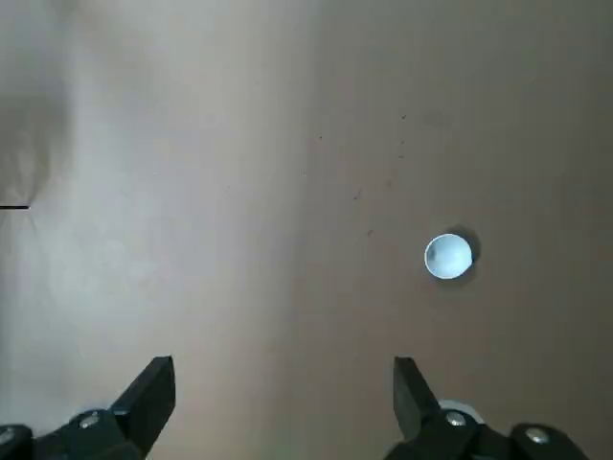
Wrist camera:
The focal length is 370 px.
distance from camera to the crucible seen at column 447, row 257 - 0.545 m.
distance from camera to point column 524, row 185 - 0.527 m.
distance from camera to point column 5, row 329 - 0.633 m.
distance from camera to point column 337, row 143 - 0.538 m.
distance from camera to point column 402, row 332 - 0.578 m.
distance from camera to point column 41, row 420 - 0.658 m.
